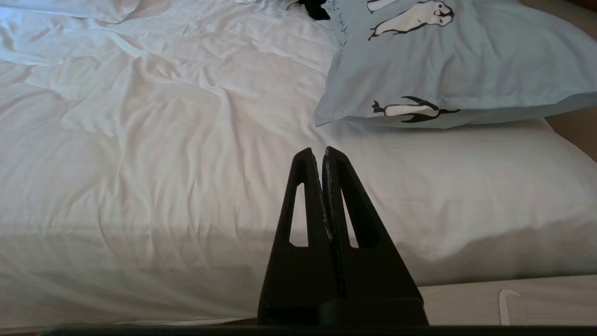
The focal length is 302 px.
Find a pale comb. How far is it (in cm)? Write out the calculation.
Position in the image: (511, 305)
Opposite edges: (498, 308), (521, 306)
Apparent span = sqrt((521 - 498)**2 + (308 - 306)**2) = 23 px
Physical span ~ 2.8 cm
Depth = focal length * physical span / apparent span = 302 * 2.8 / 23 = 36.8 cm
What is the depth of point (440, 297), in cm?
35.3
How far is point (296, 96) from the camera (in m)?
0.531
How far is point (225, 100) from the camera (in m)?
0.521
